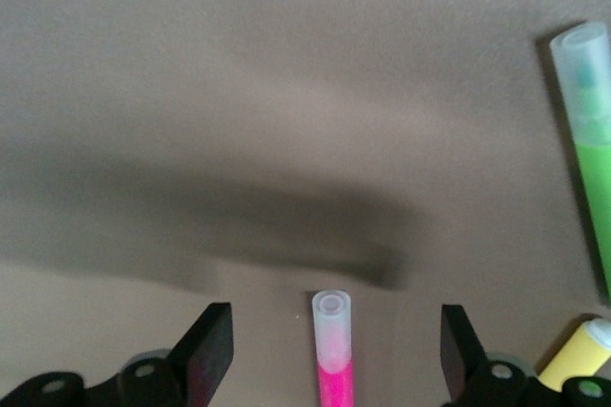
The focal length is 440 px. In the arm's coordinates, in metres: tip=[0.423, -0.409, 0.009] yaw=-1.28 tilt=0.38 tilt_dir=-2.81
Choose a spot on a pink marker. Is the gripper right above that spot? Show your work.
Pink marker: at (331, 304)
Spot straight below the gripper: (337, 313)
Offset right in the image ≈ -0.003 m
Offset up in the image ≈ 0.002 m
Image right, in the arm's axes = (cos(yaw), sin(yaw)) = (cos(-1.28), sin(-1.28)) = (0.287, -0.958)
Image up, in the arm's axes = (-sin(yaw), cos(yaw)) = (0.958, 0.287)
Move = offset right · image right + offset up · image up = -0.003 · (0.287, -0.958) + 0.002 · (0.958, 0.287) = (0.001, 0.003) m
New position = tip + move = (0.423, -0.409) + (0.001, 0.003) = (0.424, -0.406) m
Distance to move = √(0.001² + 0.003²) = 0.003 m
Lined up (within 0.02 m)? 0.003 < 0.02, so yes
